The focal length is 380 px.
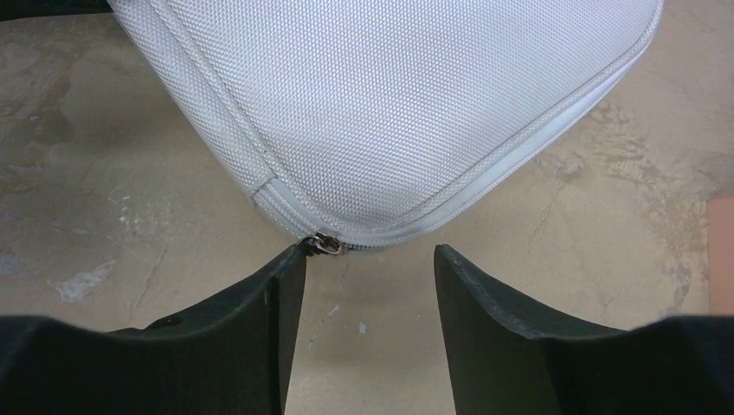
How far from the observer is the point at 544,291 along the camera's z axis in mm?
277

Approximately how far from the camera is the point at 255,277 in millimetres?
108

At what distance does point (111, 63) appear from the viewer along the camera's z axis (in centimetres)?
20.3

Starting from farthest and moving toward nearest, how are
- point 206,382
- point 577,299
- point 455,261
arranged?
1. point 577,299
2. point 455,261
3. point 206,382

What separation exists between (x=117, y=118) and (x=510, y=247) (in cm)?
25.9

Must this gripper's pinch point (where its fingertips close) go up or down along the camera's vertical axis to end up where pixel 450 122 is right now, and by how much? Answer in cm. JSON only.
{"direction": "up", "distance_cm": 5.1}

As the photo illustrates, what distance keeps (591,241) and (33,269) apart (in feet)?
1.18

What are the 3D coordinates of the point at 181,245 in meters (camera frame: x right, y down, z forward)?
(-0.108, 0.018, 0.209)

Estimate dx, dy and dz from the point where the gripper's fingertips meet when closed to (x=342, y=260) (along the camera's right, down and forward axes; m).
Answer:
(-0.018, 0.014, 0.085)

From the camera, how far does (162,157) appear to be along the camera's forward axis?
0.683 feet

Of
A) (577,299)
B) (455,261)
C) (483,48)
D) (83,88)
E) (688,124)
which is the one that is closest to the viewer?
(455,261)

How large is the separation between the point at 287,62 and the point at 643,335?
0.423 ft

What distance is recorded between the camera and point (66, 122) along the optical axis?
19.6 centimetres

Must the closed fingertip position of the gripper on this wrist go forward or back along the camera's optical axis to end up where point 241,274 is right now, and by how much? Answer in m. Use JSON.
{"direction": "forward", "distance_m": 0.068}

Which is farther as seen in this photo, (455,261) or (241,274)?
(241,274)

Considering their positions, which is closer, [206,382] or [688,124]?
[206,382]

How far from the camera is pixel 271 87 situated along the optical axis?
13.1 centimetres

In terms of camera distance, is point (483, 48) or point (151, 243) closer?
point (483, 48)

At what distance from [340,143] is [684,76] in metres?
0.36

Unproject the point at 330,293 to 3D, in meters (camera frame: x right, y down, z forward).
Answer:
(-0.027, 0.049, 0.232)

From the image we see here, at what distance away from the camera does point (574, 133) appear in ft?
0.96

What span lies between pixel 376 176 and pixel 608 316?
0.841 ft

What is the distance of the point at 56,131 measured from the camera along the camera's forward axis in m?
0.19

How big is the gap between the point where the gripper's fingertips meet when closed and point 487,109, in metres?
0.07

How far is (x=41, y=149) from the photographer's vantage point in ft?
0.63

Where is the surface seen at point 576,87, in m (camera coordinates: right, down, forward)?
(0.094, -0.059, 0.174)

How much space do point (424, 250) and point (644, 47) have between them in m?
0.16
